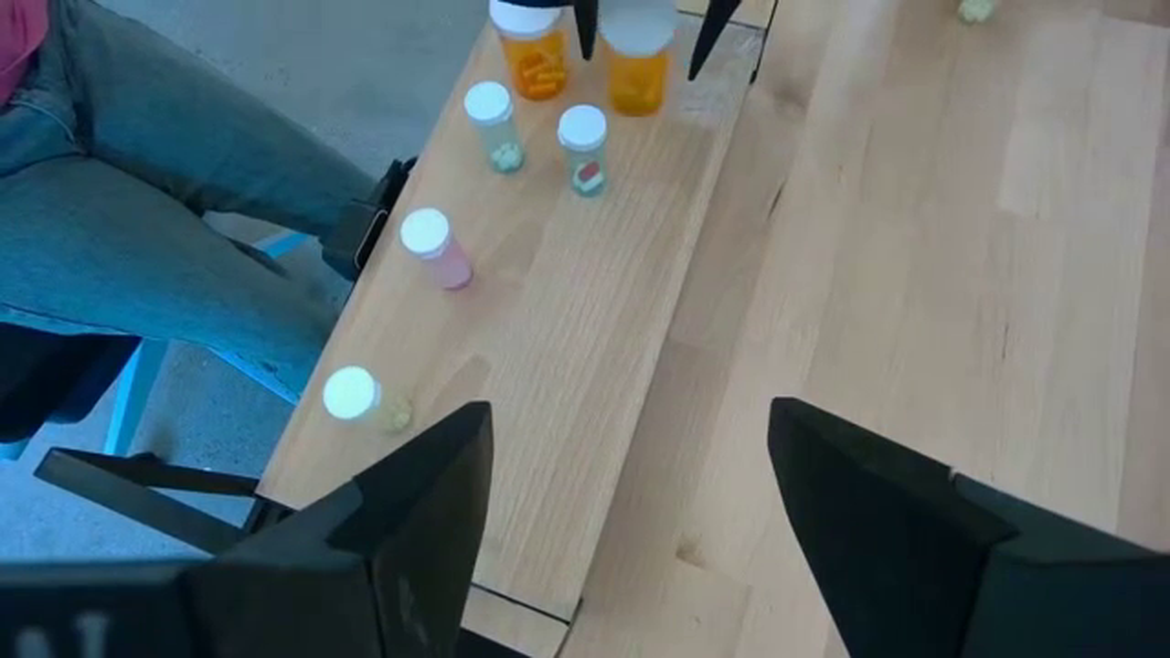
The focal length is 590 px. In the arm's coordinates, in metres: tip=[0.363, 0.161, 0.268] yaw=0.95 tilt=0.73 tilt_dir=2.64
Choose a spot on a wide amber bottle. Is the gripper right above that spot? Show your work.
Wide amber bottle: pixel (638, 72)
Spot straight below the gripper: (648, 511)
Error right in the picture: about 0.002 m
Error up in the picture: about 0.250 m
Picture right, in the arm's axes = (cos(yaw), sin(yaw)) = (cos(0.95), sin(0.95)) = (0.582, 0.813)
Picture up, in the arm's axes = (-sin(yaw), cos(yaw)) = (-0.813, 0.582)
Move = error right * picture right + error up * picture up = 0.002 * (0.582, 0.813) + 0.250 * (-0.813, 0.582) = (-0.202, 0.147) m
Goal = tip + move = (0.363, 0.161) + (-0.202, 0.147) = (0.161, 0.308) m
Length of the move = sqrt((-0.202)^2 + 0.147^2) = 0.250 m
Lined up (within 0.02 m)? 0.250 >= 0.02, so no
